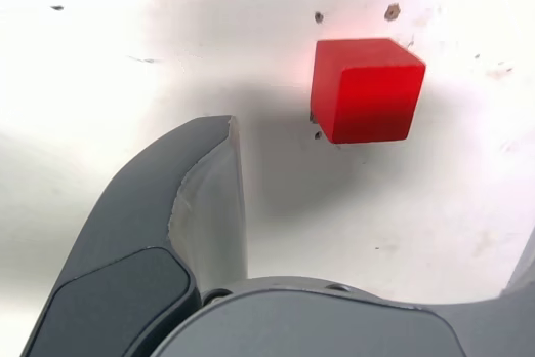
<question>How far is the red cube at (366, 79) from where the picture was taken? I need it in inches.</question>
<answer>7.0 in</answer>
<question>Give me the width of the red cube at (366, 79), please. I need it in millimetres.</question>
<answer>53 mm</answer>
